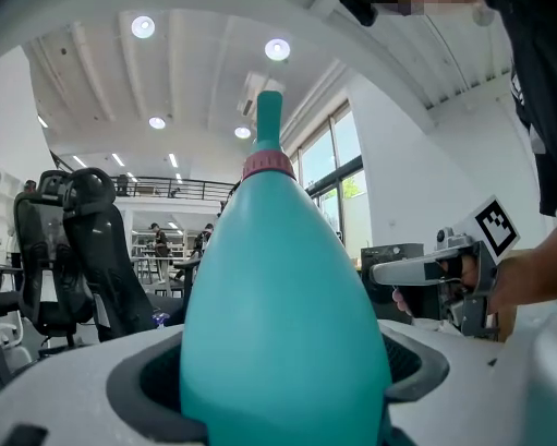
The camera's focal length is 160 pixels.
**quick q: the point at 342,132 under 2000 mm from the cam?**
No

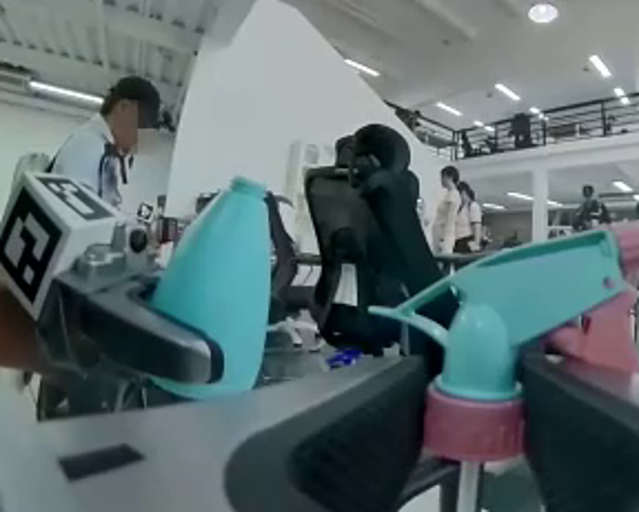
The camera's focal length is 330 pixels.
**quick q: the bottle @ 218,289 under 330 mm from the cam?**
Yes

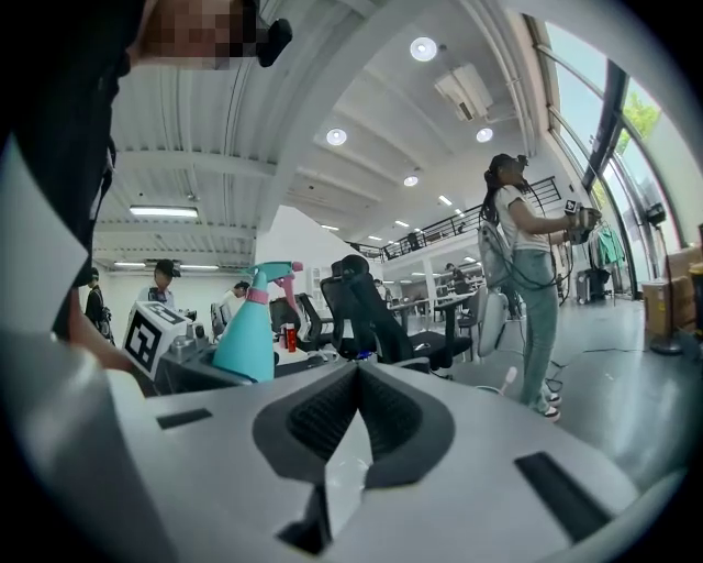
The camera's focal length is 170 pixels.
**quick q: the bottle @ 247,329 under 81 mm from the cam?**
No

